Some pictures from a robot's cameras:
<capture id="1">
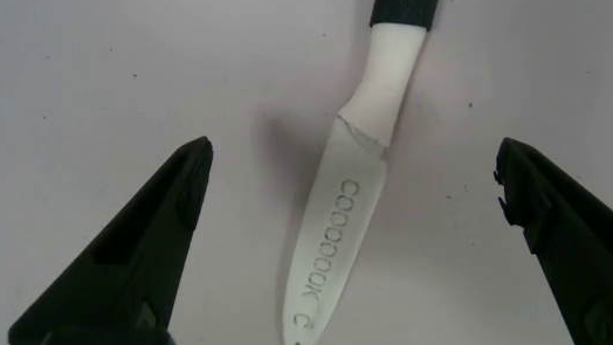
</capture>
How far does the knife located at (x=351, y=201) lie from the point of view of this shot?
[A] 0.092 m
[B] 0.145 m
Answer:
[B] 0.145 m
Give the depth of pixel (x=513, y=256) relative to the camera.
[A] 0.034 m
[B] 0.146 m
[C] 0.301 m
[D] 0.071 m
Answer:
[B] 0.146 m
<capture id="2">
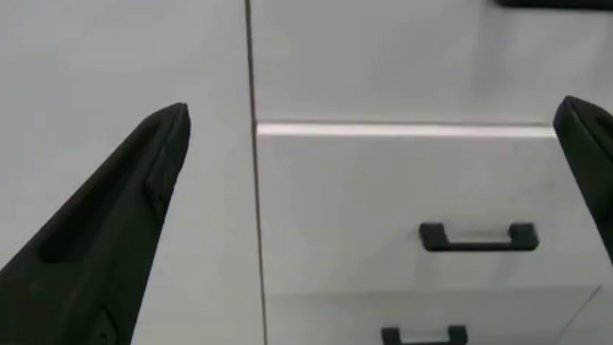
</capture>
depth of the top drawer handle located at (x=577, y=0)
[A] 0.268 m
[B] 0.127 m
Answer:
[A] 0.268 m
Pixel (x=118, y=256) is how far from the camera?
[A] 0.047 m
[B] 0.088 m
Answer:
[B] 0.088 m
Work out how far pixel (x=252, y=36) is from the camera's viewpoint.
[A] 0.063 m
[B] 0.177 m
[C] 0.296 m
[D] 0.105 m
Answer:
[C] 0.296 m
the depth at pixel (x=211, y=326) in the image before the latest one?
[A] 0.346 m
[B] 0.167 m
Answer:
[B] 0.167 m
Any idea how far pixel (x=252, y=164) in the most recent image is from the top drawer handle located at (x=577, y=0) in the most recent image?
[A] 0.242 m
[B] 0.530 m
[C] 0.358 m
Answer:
[A] 0.242 m
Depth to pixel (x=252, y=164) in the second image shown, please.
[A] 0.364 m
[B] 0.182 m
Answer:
[A] 0.364 m
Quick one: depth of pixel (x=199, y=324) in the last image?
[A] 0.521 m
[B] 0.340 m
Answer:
[A] 0.521 m
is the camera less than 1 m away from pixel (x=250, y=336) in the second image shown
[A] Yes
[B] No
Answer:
[A] Yes
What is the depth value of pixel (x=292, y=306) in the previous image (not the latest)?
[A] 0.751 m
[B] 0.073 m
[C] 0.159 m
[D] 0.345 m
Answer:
[C] 0.159 m
